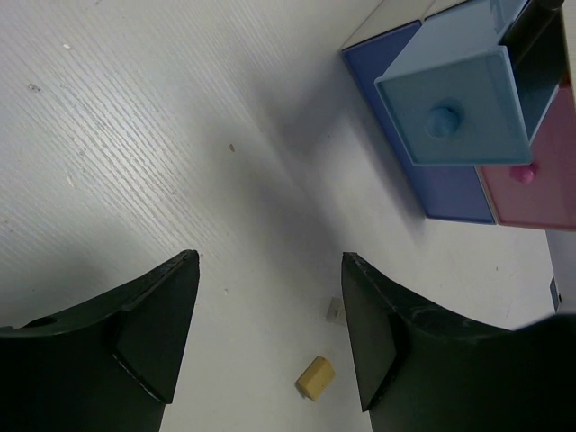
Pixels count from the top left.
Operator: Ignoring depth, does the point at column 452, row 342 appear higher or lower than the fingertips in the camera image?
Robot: Lower.
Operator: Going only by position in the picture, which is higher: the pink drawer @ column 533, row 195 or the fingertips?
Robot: The pink drawer @ column 533, row 195.
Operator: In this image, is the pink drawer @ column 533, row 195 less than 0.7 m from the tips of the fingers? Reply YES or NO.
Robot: YES.
